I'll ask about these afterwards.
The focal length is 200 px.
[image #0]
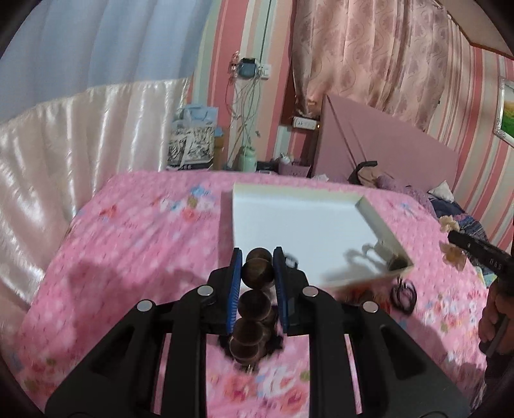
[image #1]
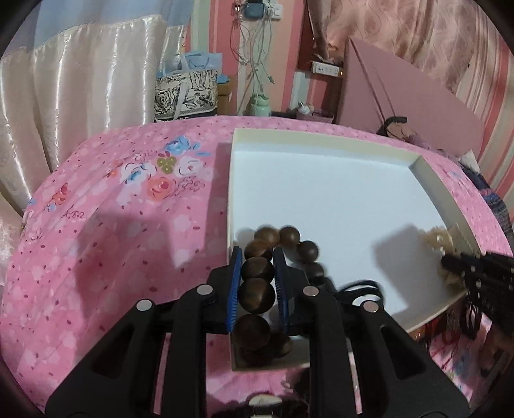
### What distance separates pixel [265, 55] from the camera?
754 mm.

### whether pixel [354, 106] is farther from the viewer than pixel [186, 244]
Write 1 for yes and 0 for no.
1

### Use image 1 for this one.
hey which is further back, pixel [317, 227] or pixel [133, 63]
Pixel [133, 63].

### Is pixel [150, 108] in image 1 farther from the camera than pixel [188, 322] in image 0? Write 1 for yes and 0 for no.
1

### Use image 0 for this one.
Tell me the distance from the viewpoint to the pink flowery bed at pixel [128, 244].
255 mm.

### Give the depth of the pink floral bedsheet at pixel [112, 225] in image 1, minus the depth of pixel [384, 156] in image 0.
-1023 mm.

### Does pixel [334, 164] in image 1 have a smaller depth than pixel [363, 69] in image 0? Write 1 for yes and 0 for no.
1

